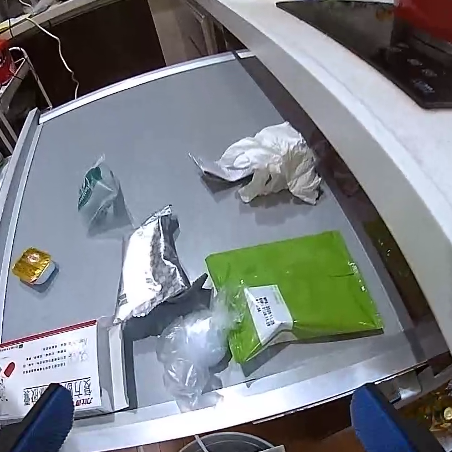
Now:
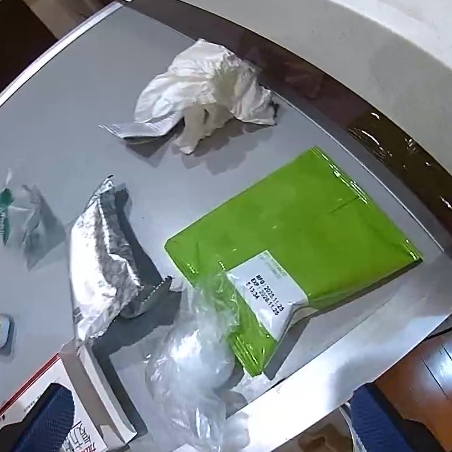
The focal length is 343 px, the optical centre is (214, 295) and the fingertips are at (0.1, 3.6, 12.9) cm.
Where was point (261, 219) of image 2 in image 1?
[279, 264]
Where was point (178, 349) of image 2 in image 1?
[192, 325]
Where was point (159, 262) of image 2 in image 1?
[195, 272]
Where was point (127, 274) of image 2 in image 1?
[174, 276]
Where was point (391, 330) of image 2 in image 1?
[343, 372]
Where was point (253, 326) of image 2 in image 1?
[249, 329]
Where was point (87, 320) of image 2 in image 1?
[130, 305]
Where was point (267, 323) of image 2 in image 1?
[259, 330]
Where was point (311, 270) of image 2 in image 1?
[301, 308]
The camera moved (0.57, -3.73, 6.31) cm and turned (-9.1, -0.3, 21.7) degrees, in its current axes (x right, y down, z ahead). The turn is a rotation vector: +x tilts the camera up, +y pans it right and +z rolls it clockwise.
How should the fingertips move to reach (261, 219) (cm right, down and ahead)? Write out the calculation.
Match in image 1: (279, 264)
Lens distortion: small
Without the rotation = (279, 264) rotated by (9.1, 0.3, -21.7) degrees = (256, 186)
Parallax in y = 186 − 219 = -33 px
Pixels from centre = 186 − 295 = -109 px
Depth = (focal length × move down − pixels from centre × move ahead) / parallax = (343 × (-3.73) − (-109) × 6.31) / (-33) = (-1279.39 − (-687.79)) / (-33) = -591.6 / (-33) = 17.9 cm
Right of the camera = (x − centre x) × depth / focal length = (261 − 214) × 17.9 / 343 = 2.5 cm
Down from the camera = (y − centre y) × depth / focal length = (219 − 295) × 17.9 / 343 = -4.0 cm
From the fingertips = (right, down, depth) − fingertips = (2.5, -4.0, 17.9) − (0.1, 3.6, 12.9) = (2.4, -7.6, 5.0) cm
Is that point where the fingertips would close? no
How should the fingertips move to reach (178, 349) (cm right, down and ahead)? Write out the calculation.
Match in image 1: (192, 325)
Lens distortion: small
Without the rotation = (192, 325) rotated by (9.1, 0.3, -21.7) degrees = (196, 277)
Parallax in y = 277 − 349 = -72 px
Pixels from centre = 277 − 295 = -18 px
Depth = (focal length × move down − pixels from centre × move ahead) / parallax = (343 × (-3.73) − (-18) × 6.31) / (-72) = (-1279.39 − (-113.58)) / (-72) = -1165.81 / (-72) = 16.2 cm
Right of the camera = (x − centre x) × depth / focal length = (178 − 214) × 16.2 / 343 = -1.7 cm
Down from the camera = (y − centre y) × depth / focal length = (349 − 295) × 16.2 / 343 = 2.6 cm
From the fingertips = (right, down, depth) − fingertips = (-1.7, 2.6, 16.2) − (0.1, 3.6, 12.9) = (-1.8, -1.0, 3.3) cm
Is that point where the fingertips would close? no
